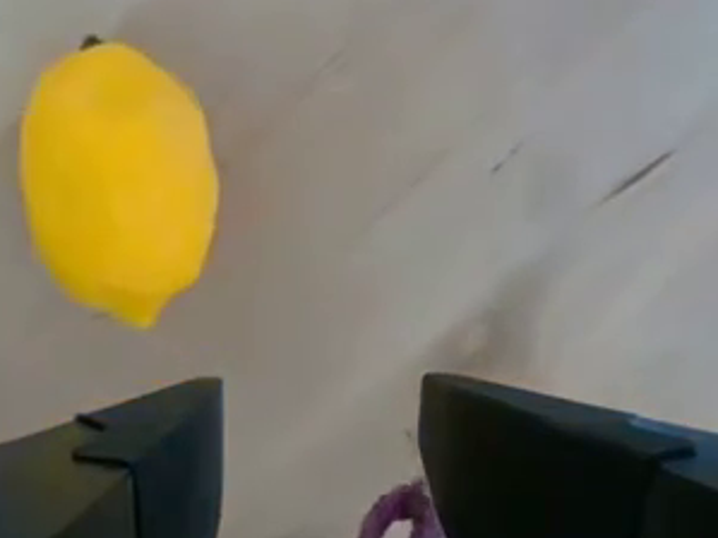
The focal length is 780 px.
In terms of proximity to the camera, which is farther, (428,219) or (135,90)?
(428,219)

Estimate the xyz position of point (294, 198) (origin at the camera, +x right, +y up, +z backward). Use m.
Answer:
(-0.020, 0.021, -0.235)

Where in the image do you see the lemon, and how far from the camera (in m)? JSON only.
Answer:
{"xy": [118, 183], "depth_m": 0.172}

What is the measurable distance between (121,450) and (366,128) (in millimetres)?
183

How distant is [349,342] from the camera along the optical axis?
0.258 meters

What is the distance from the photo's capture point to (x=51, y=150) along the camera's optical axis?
0.560ft

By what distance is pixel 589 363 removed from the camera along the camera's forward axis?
0.300 meters

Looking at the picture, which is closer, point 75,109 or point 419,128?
point 75,109

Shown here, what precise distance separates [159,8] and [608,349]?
0.200 m

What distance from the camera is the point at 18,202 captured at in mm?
204

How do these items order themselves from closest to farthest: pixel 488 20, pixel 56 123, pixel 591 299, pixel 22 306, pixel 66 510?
1. pixel 66 510
2. pixel 56 123
3. pixel 22 306
4. pixel 488 20
5. pixel 591 299

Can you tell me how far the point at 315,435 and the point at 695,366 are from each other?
15.5cm

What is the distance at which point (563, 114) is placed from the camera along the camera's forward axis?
0.262 m

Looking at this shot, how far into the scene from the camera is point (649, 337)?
1.007 feet

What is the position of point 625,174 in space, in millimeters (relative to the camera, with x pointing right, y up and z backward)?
(89, 32, -279)

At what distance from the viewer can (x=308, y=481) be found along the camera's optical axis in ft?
0.882

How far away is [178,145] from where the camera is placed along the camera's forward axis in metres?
0.179

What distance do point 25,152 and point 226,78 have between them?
0.064 m
